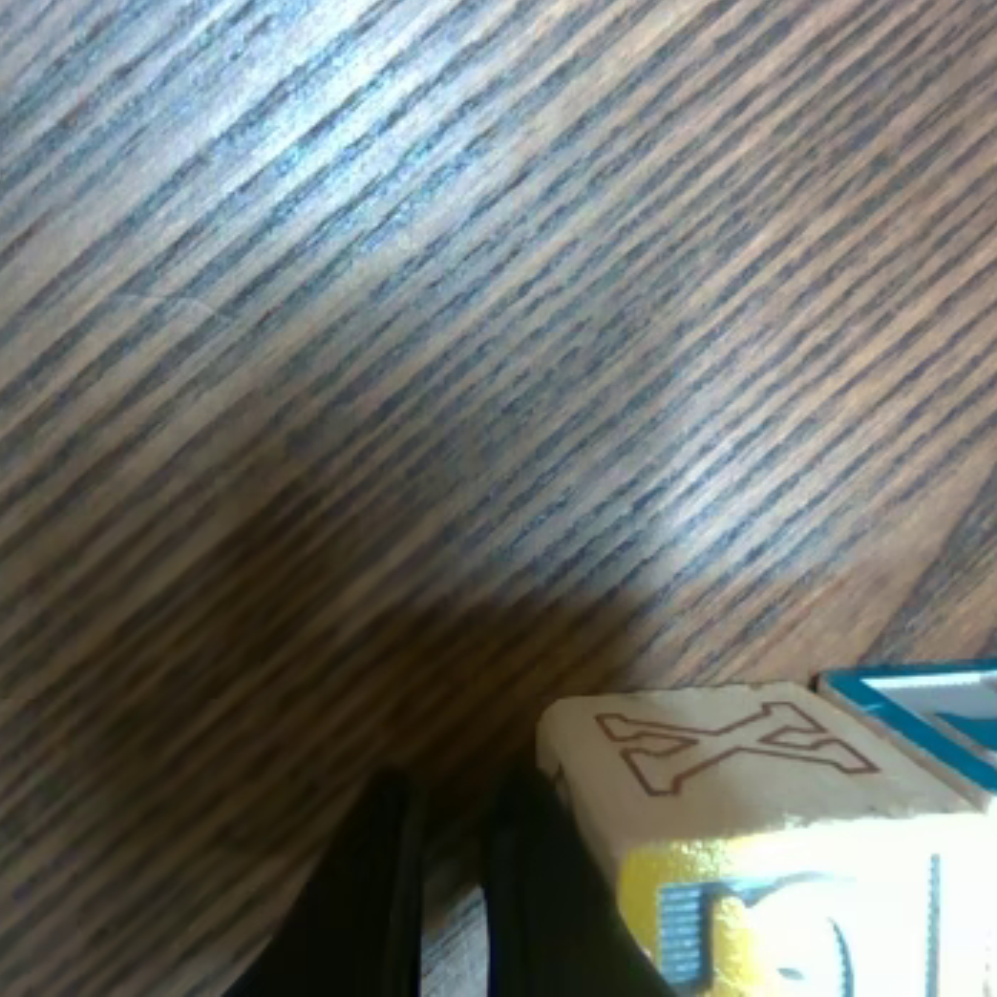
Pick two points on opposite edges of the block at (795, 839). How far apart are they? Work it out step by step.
Real span ≈ 2.8 cm
Endpoints: (585, 839), (964, 839)
Span in the image = 964 - 585 = 379 px
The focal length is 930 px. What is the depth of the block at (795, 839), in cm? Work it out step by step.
Depth = focal length * real span / span in the image = 930 * 2.8 / 379 = 6.9 cm
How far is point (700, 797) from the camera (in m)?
0.074
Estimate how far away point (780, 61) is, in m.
0.090
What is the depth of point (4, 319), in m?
0.086
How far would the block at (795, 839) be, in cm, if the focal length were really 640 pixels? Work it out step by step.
Depth = focal length * real span / span in the image = 640 * 2.8 / 379 = 4.7 cm
